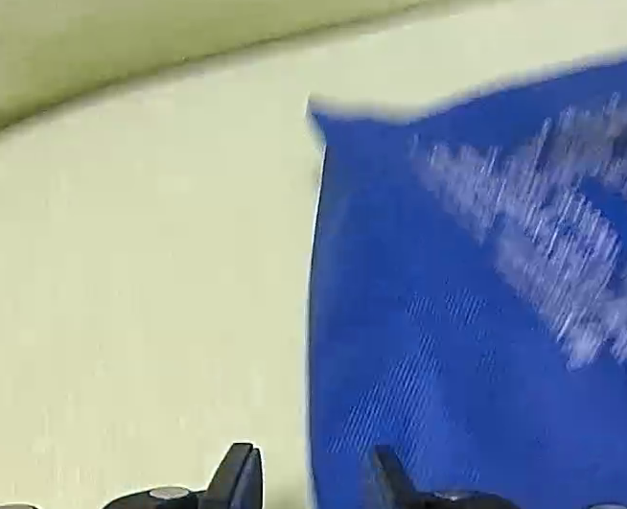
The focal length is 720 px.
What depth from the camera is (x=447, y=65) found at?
0.460 meters

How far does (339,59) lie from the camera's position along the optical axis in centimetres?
49.3

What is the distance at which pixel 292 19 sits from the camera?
488 millimetres

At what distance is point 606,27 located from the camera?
469 millimetres

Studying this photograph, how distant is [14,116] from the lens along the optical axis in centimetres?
50.0

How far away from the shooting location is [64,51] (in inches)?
18.48

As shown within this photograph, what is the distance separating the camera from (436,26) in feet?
1.665
